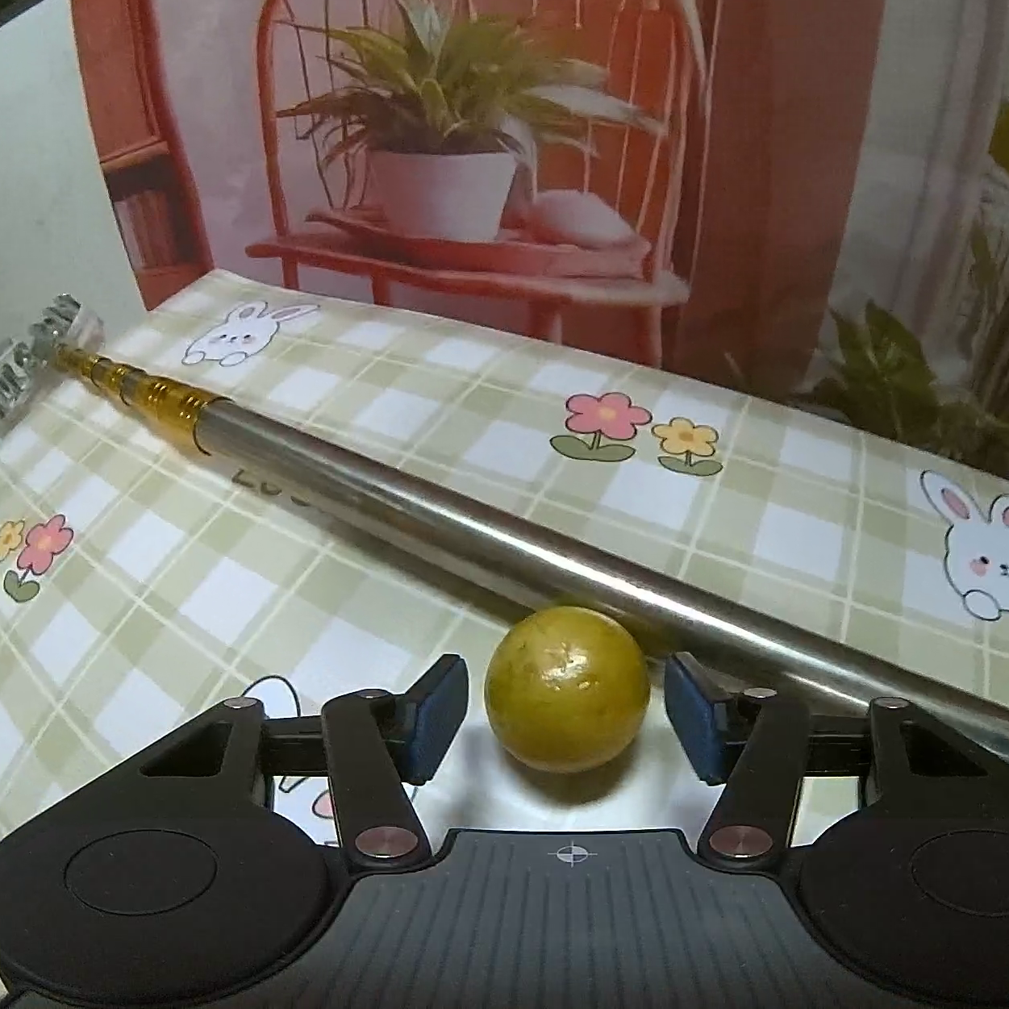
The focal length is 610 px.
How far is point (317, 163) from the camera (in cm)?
46.5
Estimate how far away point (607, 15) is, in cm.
31.1
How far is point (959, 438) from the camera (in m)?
0.448
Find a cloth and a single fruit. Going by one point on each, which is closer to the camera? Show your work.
Cloth: at (432, 574), depth ≈ 22.6 cm
Single fruit: at (567, 699), depth ≈ 15.5 cm
Comparison: 15.5 < 22.6
Answer: single fruit
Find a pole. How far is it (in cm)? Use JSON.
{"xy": [513, 538], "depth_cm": 20.5}
